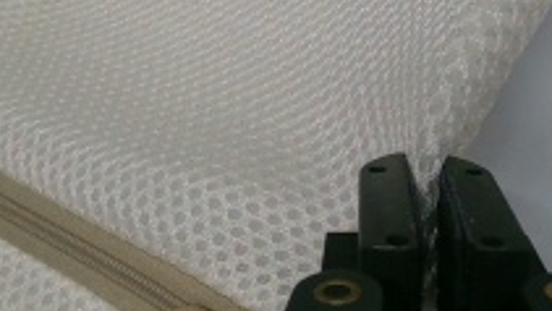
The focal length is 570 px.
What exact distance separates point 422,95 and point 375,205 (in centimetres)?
4.4

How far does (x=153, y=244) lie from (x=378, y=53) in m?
0.075

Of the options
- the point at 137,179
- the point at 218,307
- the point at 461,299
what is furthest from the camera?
the point at 137,179

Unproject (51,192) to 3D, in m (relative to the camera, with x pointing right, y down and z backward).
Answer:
(-0.055, 0.009, -0.153)

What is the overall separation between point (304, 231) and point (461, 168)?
0.033m

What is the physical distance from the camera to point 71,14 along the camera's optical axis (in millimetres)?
205

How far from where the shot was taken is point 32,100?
0.182 metres

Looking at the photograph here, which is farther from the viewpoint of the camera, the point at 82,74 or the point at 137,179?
the point at 82,74

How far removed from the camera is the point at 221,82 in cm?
17.0

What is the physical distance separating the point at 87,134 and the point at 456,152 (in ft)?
0.335

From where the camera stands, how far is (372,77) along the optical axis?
0.147 meters

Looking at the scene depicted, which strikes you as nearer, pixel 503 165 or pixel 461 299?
pixel 461 299

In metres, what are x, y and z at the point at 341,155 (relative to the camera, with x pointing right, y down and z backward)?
(0.016, 0.000, -0.132)

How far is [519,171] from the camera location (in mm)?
126

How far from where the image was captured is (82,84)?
0.601 feet

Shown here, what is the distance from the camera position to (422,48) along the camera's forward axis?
13.9 centimetres

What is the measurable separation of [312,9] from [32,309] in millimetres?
108

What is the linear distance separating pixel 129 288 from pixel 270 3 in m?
0.095

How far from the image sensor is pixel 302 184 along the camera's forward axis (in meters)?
0.125

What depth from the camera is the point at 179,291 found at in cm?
11.8

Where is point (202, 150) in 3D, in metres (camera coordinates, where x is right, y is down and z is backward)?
(-0.017, -0.001, -0.145)

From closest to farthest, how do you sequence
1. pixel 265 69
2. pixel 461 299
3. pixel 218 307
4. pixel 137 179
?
1. pixel 461 299
2. pixel 218 307
3. pixel 137 179
4. pixel 265 69
